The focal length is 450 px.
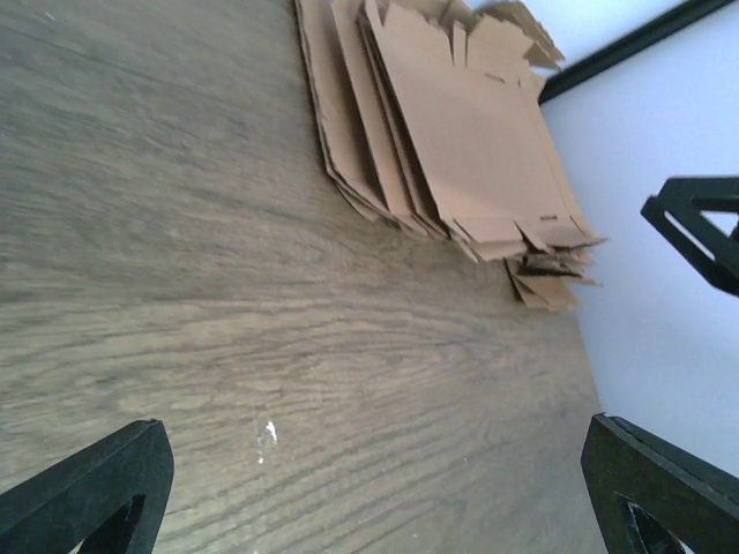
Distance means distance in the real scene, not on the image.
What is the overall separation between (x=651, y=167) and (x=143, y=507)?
83.3 cm

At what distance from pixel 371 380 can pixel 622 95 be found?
708 millimetres

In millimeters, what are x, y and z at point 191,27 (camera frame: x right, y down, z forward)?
(-123, -171, 301)

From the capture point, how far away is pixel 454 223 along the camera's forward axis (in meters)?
0.38

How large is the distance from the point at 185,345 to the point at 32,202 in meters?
0.10

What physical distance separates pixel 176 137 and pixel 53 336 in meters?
0.13

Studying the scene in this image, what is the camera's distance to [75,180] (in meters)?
0.22

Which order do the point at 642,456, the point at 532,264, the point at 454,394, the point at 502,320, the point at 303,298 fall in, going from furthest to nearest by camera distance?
the point at 532,264 > the point at 502,320 > the point at 454,394 > the point at 303,298 > the point at 642,456

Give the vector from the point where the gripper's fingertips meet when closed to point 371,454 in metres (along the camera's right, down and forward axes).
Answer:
(-0.003, 0.085, 0.218)

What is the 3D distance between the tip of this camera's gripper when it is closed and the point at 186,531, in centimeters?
16.8

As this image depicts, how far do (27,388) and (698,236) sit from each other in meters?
0.32

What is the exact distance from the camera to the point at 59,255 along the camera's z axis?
204mm

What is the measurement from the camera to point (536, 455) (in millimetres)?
495

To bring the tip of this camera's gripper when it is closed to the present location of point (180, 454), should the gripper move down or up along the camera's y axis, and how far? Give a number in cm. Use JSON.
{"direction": "down", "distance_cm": 5.0}

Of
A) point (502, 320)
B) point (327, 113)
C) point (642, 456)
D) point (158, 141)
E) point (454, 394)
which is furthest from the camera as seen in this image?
point (502, 320)

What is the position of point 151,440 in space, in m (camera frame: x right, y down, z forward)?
(-0.044, 0.032, 0.089)

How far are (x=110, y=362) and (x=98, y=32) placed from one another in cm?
18.5

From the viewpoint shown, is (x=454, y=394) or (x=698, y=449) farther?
(x=698, y=449)

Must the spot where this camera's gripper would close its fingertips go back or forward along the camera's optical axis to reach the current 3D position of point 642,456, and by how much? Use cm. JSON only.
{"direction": "back", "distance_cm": 2.0}

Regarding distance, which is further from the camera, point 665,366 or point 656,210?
point 665,366

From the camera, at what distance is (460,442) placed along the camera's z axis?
39.5 centimetres

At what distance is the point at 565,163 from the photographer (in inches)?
31.74

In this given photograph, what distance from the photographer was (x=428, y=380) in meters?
0.39

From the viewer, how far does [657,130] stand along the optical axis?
28.22 inches

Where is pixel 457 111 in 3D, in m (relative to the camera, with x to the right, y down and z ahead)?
(0.090, -0.182, 0.485)

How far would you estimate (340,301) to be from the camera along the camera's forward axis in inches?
13.12
